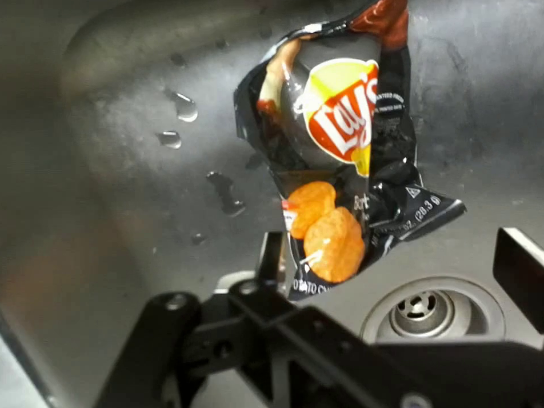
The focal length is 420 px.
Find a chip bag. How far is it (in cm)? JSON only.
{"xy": [322, 116], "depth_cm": 21.2}
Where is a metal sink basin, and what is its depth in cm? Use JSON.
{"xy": [91, 224], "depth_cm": 22.2}
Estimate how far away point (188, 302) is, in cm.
11.1
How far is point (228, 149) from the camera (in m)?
0.260
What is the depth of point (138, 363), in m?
0.088
